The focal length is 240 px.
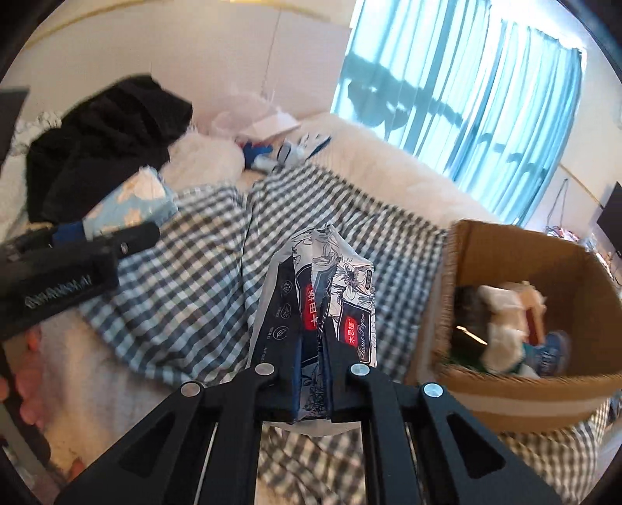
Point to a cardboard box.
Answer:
(517,303)

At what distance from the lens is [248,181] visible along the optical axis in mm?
519

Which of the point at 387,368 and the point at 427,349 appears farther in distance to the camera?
the point at 387,368

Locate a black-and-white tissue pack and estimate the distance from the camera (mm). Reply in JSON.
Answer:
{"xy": [323, 288], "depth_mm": 115}

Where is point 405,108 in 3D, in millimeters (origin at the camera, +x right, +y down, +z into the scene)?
(541, -866, 1086)

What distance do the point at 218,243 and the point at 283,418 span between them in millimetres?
261

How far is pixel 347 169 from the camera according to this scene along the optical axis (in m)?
0.537

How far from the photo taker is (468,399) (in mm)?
128

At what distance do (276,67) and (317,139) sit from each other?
1.135 ft

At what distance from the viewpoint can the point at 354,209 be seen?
47.5cm

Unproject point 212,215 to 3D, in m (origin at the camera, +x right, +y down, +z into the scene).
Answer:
(-0.129, -0.060, 0.295)

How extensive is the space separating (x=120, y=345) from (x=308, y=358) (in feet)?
0.649

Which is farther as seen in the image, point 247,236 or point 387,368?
point 247,236

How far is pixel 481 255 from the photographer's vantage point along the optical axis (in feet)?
0.923

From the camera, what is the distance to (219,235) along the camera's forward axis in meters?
0.296

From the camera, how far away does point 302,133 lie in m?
0.670

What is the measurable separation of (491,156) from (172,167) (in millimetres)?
2351

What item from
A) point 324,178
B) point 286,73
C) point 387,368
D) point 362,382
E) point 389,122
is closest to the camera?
point 362,382

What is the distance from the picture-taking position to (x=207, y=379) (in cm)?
22.1
